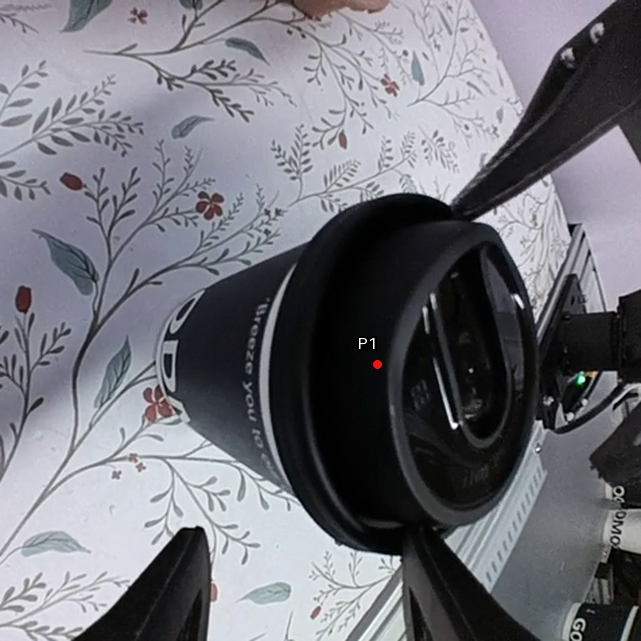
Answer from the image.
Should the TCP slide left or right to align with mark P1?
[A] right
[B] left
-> [A] right
